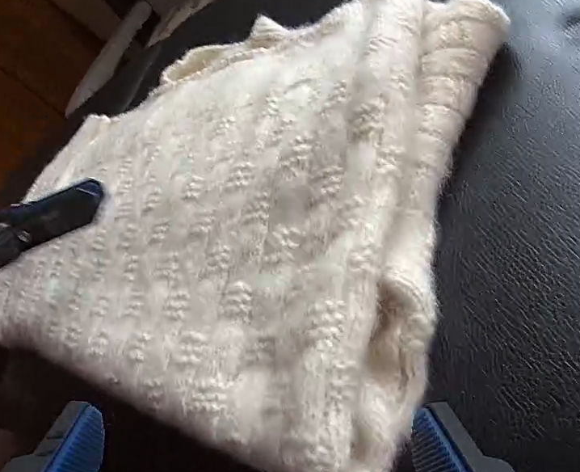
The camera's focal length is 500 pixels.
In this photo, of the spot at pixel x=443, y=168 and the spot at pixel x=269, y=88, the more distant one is the spot at pixel x=269, y=88.
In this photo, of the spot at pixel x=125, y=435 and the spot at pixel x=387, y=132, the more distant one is the spot at pixel x=125, y=435.
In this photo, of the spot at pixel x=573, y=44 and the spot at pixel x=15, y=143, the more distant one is the spot at pixel x=15, y=143.
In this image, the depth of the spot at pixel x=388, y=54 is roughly 0.190 m.
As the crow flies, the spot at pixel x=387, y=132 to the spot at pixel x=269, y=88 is 0.095 m.
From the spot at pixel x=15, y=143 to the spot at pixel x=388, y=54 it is 1.512 m.
